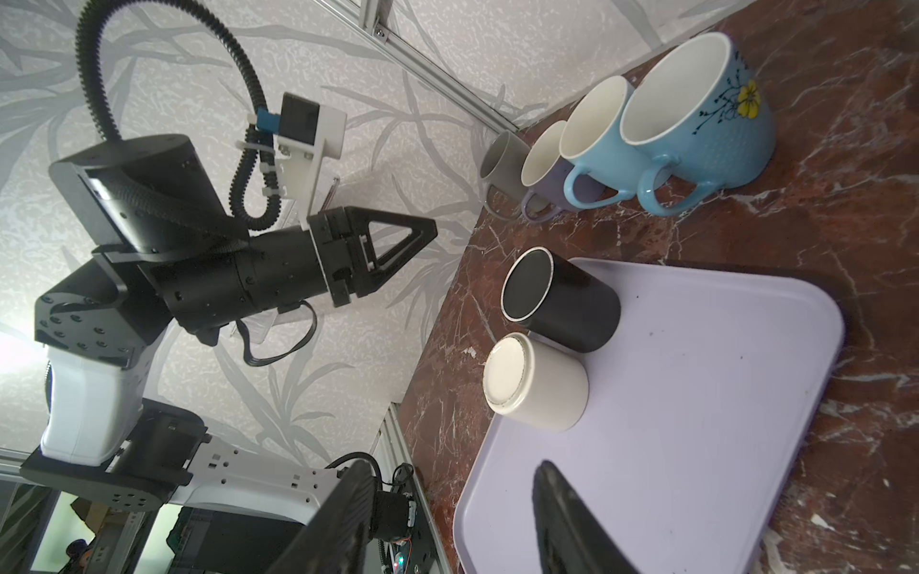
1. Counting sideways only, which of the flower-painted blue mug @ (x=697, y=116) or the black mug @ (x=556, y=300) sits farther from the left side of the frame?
the flower-painted blue mug
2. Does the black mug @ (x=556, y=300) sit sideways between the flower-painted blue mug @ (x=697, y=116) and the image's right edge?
no
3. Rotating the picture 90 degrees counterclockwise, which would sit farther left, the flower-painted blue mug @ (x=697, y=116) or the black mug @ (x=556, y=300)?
the flower-painted blue mug
